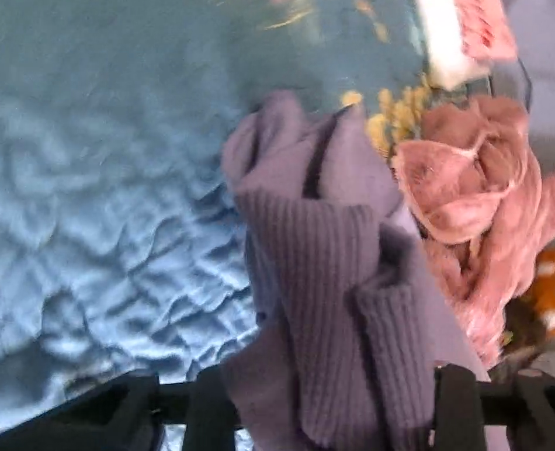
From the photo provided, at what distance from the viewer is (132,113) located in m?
0.144

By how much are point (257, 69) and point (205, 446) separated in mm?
165

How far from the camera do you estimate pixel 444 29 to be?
1.277 ft

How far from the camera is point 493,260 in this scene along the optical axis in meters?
0.410

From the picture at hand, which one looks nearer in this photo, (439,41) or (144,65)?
(144,65)

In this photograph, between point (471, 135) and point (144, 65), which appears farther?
point (471, 135)

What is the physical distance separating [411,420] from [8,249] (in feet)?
0.380

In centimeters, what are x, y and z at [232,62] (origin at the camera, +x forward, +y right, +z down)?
(18.0, -2.1, -7.1)

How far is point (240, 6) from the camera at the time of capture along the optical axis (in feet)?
0.596

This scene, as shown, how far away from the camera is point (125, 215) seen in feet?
0.471

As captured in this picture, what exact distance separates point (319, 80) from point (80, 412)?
203 millimetres

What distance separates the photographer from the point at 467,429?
68 millimetres

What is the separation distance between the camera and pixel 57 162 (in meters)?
0.123

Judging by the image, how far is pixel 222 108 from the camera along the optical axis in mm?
177

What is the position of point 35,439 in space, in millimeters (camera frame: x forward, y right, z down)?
(63, -45, 37)

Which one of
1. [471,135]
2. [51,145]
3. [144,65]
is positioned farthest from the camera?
[471,135]

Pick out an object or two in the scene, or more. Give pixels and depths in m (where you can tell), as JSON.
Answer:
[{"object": "blue quilted bedspread", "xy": [30, 183], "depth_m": 0.116}, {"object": "purple ribbed knit garment", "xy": [327, 278]}]

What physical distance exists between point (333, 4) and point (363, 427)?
0.777 ft
